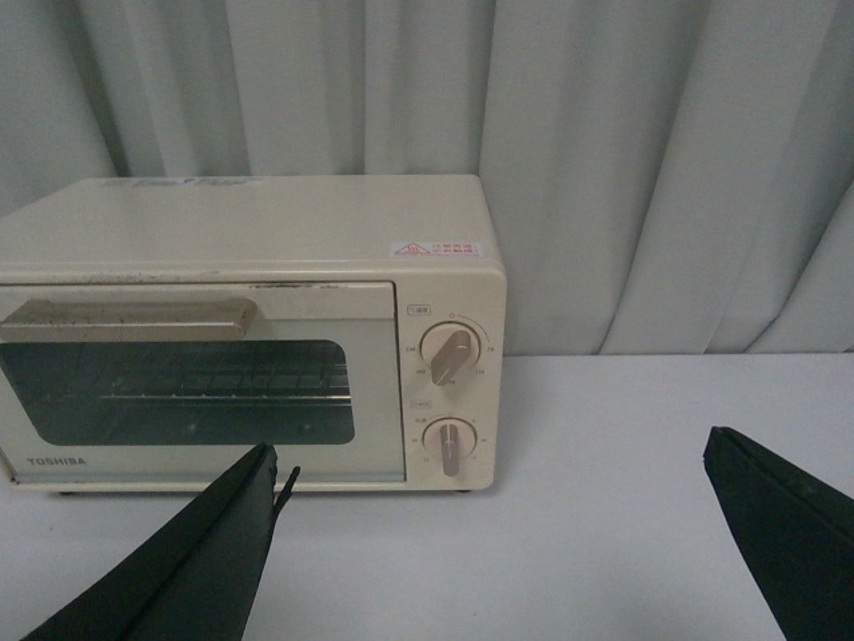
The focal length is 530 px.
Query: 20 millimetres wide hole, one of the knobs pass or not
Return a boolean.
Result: false
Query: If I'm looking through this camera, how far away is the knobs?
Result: about 307 millimetres
